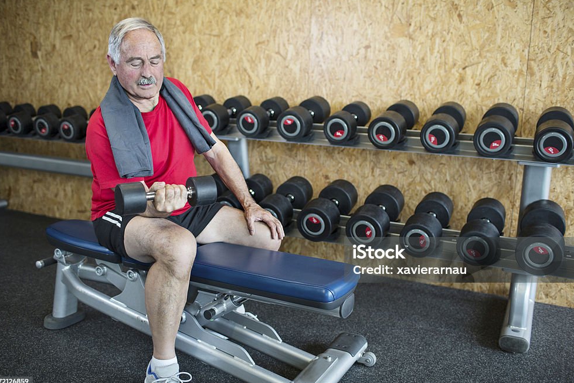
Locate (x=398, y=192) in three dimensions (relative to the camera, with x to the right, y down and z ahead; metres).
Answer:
(0.56, 0.01, 2.77)

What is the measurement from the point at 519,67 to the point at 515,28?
7.1 inches

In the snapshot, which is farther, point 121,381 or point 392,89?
point 392,89

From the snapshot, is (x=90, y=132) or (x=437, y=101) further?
(x=437, y=101)

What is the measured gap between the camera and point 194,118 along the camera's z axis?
2.23 m

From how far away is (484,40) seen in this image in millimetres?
2628

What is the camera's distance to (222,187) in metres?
2.92

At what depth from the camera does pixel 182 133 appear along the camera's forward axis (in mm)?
2218

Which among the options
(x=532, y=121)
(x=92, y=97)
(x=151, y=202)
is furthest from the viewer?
(x=92, y=97)

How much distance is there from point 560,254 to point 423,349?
2.20 ft

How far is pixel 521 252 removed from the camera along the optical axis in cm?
225

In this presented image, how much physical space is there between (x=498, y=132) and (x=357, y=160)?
0.87m

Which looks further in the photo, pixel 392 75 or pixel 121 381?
pixel 392 75

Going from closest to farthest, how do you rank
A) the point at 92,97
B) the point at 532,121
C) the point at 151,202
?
the point at 151,202 → the point at 532,121 → the point at 92,97

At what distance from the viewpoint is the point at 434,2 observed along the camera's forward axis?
8.81 feet

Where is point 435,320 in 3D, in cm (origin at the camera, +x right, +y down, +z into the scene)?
(70, 61, 257)

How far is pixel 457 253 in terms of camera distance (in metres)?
2.43

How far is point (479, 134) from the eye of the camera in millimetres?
2362

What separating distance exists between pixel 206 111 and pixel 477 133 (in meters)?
1.39

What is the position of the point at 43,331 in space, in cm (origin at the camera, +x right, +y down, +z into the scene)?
(-107, 61, 239)

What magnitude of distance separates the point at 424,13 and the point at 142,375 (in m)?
2.11

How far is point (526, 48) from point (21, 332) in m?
2.62

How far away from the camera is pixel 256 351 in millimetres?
2230
